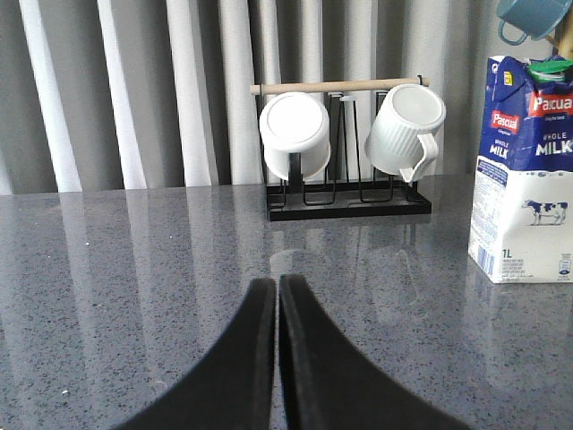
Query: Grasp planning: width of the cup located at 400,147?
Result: It measures about 3.3 inches.
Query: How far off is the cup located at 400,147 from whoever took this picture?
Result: Roughly 21.7 inches from the viewpoint.
